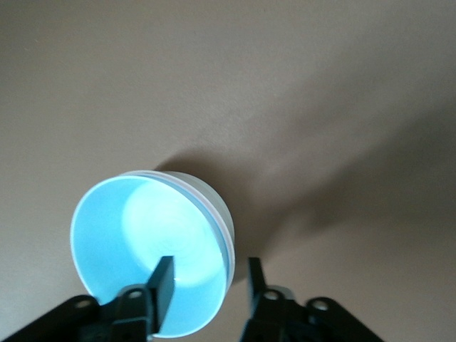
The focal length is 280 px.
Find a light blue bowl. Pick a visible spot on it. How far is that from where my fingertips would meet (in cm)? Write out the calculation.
Where the fingertips would meet: at (211, 272), depth ≈ 16.4 cm
Light blue bowl: at (140, 216), depth ≈ 24.0 cm
Forward = object depth − fingertip depth = 24.0 − 16.4 = 7.6 cm
Right of the fingertips ≈ -6.7 cm
Down from the fingertips ≈ -2.1 cm
Total distance = √(forward² + right² + down²) = √(7.6² + (-6.7)² + (-2.1)²) = 10.3 cm
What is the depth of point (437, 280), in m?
0.20
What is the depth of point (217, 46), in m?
0.20
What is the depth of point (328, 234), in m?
0.21
